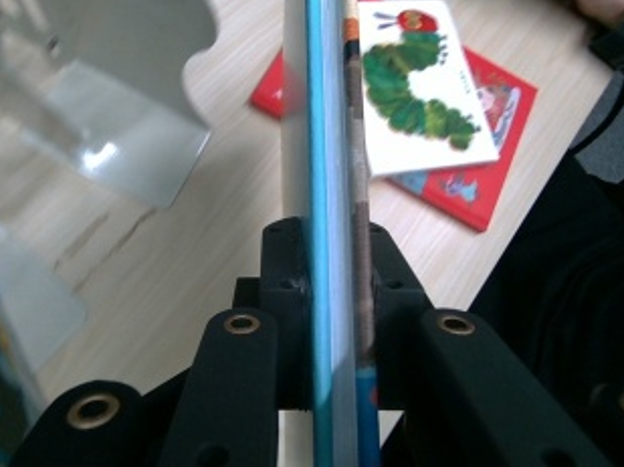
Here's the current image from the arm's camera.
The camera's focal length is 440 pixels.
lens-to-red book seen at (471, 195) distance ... 0.405 metres
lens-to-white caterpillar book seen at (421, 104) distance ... 0.403 metres
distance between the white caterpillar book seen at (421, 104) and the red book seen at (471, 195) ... 0.096 metres
